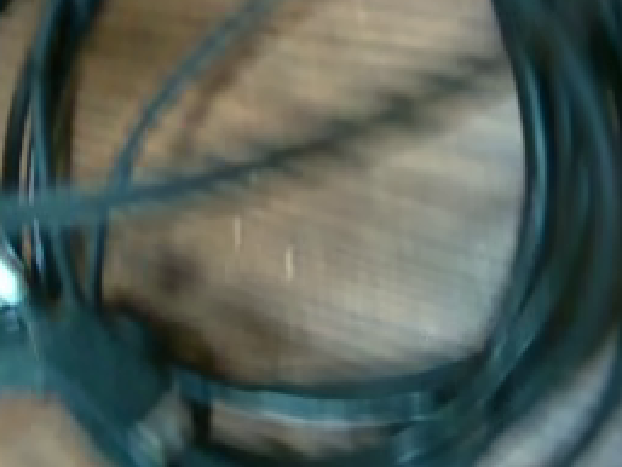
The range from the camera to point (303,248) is 15.0 cm.
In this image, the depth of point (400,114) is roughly 14.2 cm.
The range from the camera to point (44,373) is 15.6 cm.
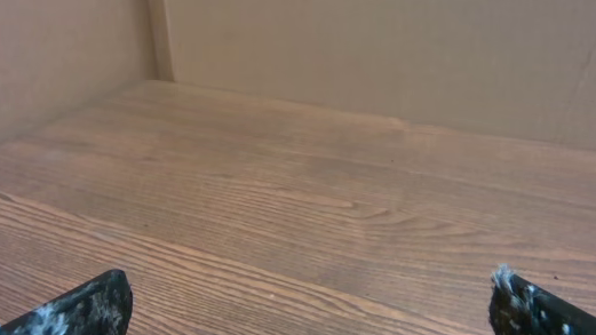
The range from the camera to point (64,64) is 59.4 cm.
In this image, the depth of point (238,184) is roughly 43.4 cm.
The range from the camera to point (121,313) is 9.5 cm.
